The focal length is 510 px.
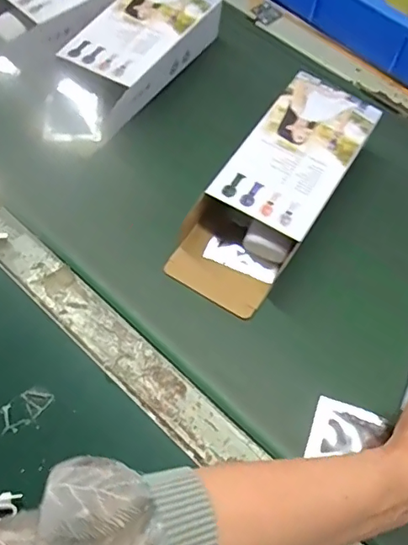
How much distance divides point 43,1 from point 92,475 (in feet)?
1.752

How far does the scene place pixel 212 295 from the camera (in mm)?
467

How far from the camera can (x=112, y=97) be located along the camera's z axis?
51.9 centimetres

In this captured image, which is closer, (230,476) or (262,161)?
(230,476)

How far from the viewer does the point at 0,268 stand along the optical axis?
457 millimetres

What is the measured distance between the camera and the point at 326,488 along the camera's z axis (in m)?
0.276

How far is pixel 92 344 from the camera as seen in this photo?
43.5 cm

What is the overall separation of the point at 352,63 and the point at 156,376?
463mm

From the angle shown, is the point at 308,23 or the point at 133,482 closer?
the point at 133,482

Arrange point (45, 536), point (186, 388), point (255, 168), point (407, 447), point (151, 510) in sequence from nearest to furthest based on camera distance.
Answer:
point (45, 536), point (151, 510), point (407, 447), point (186, 388), point (255, 168)

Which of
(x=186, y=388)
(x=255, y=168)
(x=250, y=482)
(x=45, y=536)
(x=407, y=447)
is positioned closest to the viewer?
(x=45, y=536)

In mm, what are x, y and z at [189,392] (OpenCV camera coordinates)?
(-12, 99, 417)

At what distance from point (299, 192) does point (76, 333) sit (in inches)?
9.26

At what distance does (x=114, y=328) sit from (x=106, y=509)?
221mm

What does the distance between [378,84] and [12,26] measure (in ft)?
1.414

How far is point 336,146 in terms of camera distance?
492 mm

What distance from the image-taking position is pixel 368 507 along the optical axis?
28.3 centimetres

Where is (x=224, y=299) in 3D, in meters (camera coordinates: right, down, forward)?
(0.018, 0.025, 0.466)

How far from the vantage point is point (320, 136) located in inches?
19.62

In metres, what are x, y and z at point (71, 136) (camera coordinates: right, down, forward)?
(-0.137, -0.140, 0.529)

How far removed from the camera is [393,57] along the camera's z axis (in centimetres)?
62.0

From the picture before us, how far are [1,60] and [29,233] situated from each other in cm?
24.1

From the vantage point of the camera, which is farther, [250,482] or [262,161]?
[262,161]
